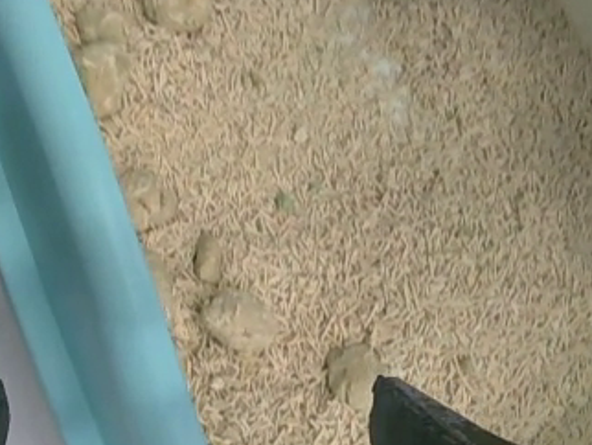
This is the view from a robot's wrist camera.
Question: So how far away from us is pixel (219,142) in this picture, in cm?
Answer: 36.2

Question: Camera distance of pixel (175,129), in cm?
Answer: 35.8

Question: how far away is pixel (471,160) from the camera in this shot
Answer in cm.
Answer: 38.9

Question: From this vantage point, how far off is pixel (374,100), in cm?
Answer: 38.8

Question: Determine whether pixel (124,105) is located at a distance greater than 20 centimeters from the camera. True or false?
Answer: True.

